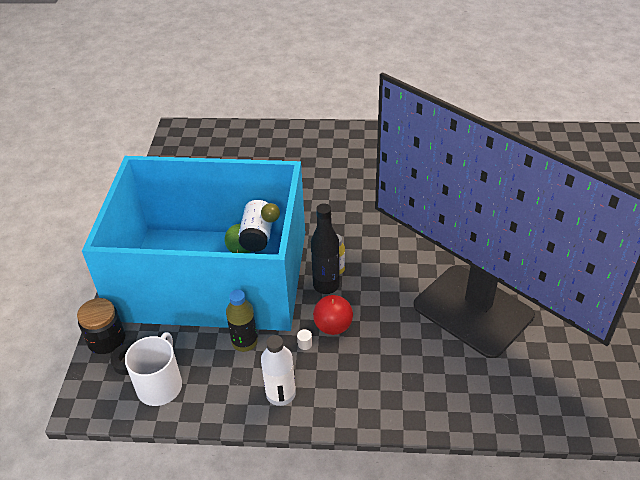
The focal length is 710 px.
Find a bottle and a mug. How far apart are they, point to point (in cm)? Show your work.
Bottle: pixel (278, 372), depth ≈ 130.7 cm
Mug: pixel (152, 361), depth ≈ 143.5 cm
Difference in the image plane ≈ 26.2 cm
Depth difference = 143.5 − 130.7 = 12.8 cm
Distance = √(difference in the image plane² + depth difference²) = √(26.2² + 12.8²) = 29.2 cm
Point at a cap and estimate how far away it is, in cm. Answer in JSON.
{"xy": [304, 339], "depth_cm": 146.0}
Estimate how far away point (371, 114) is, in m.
3.180
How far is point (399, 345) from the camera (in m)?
1.480
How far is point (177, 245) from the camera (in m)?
1.703
